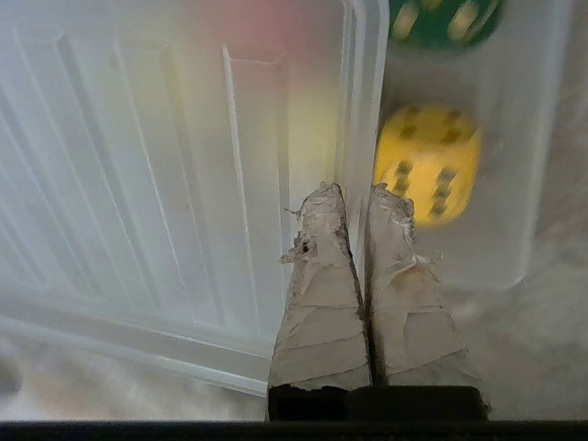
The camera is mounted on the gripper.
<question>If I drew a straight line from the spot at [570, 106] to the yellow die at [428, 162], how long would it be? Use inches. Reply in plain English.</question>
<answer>The spot at [570, 106] and the yellow die at [428, 162] sit about 3.2 inches from each other.</answer>
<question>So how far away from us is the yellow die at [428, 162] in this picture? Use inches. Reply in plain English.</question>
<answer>Measured from the camera, the yellow die at [428, 162] is 7.8 inches away.</answer>
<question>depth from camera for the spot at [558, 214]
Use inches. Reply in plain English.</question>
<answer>The depth of the spot at [558, 214] is 9.2 inches.</answer>
